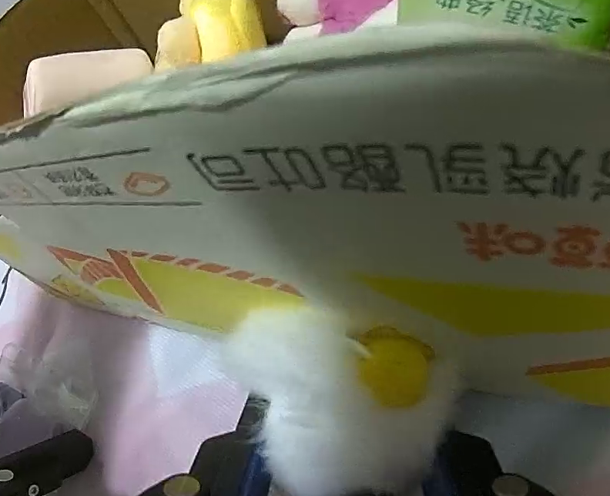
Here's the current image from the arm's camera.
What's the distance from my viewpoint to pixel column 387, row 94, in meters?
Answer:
0.040 meters
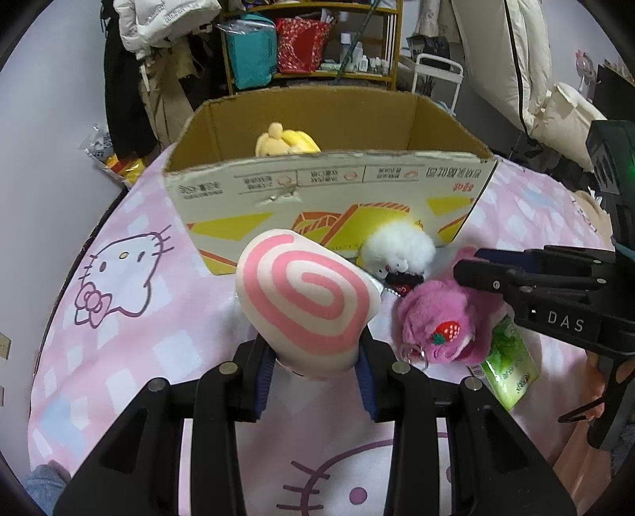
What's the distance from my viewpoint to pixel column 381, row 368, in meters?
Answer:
0.079 meters
